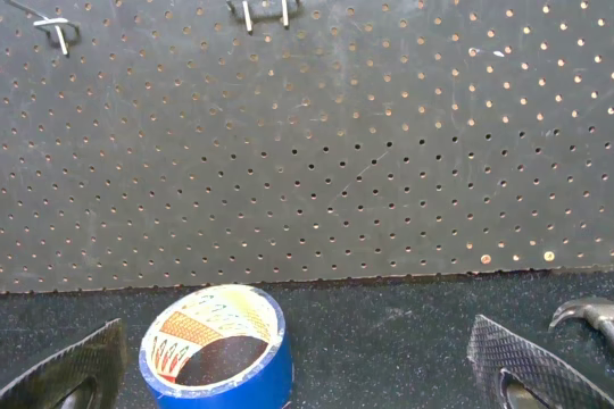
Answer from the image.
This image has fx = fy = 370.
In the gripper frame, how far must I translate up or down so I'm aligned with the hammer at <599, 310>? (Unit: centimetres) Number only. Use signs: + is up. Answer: -11.6
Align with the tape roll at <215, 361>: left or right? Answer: left
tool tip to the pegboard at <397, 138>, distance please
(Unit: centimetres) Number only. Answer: 23.0
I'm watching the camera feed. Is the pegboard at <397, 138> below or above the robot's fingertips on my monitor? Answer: above
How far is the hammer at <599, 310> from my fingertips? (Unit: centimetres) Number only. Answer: 27.4
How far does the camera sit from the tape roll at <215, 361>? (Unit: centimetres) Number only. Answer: 27.5
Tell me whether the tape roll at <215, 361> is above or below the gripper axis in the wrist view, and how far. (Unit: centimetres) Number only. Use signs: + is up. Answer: -15.7
